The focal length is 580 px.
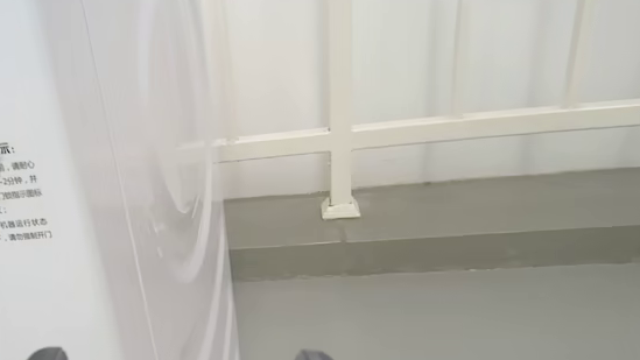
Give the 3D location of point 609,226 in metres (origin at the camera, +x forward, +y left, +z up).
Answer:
(1.130, -0.480, -0.089)

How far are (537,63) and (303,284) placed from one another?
0.574 m

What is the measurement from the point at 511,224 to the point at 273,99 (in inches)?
19.76

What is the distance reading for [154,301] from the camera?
1.072 feet

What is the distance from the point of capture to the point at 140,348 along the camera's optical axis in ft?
0.971

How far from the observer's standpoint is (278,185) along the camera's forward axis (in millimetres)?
1303

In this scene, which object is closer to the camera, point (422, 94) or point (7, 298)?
point (7, 298)

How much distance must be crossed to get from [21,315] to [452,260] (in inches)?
38.06

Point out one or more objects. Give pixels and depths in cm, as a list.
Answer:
- white railing (525, 118): 122.0 cm

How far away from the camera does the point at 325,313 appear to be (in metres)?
1.019

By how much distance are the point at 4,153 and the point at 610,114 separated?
3.869ft

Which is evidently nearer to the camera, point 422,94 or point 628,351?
point 628,351

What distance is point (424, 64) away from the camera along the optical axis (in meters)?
1.234

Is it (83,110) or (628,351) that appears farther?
(628,351)

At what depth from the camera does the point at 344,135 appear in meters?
1.204

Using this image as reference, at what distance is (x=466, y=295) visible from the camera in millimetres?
1062

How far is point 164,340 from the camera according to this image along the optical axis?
1.140 ft

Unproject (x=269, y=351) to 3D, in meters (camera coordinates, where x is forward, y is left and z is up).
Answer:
(0.909, 0.074, -0.271)
